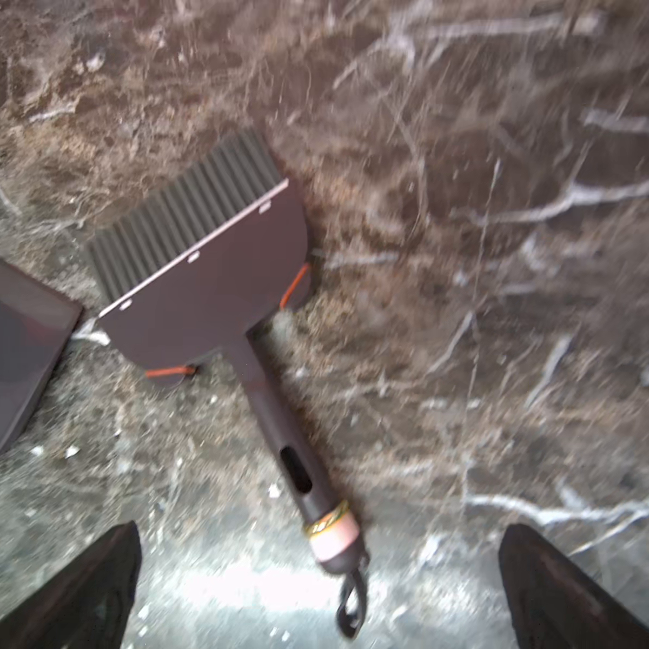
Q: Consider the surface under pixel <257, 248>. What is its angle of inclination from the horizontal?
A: 4°.
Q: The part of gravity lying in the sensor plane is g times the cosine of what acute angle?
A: 78°.
